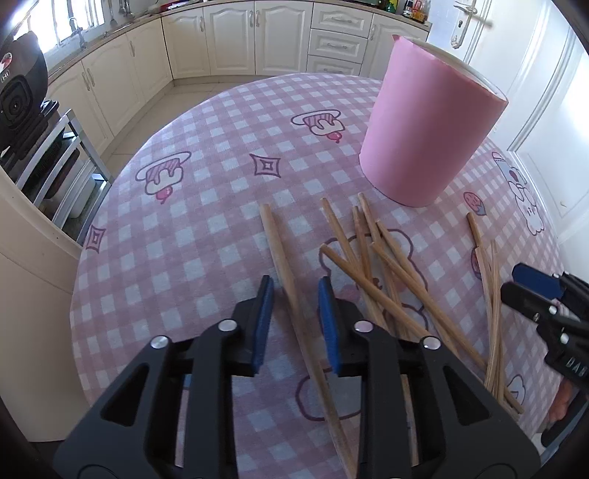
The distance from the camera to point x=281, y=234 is 14.1 centimetres.
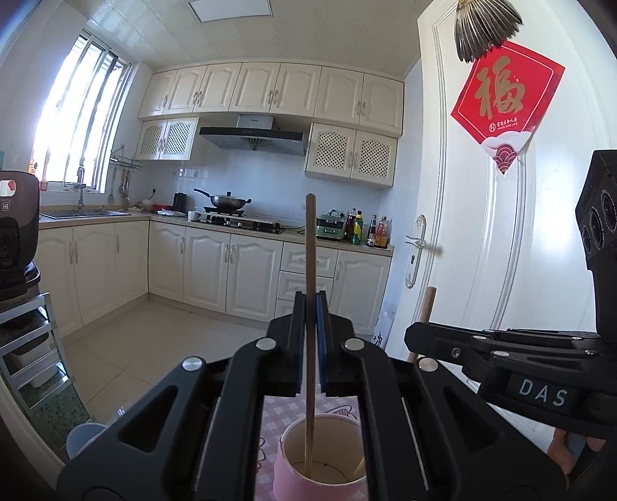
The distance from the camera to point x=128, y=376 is 82.8 centimetres.
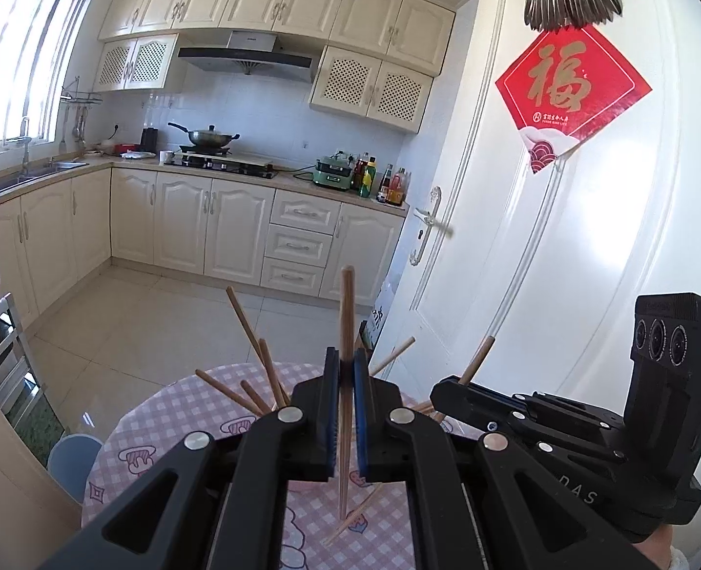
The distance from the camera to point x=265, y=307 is 187.0 centimetres.
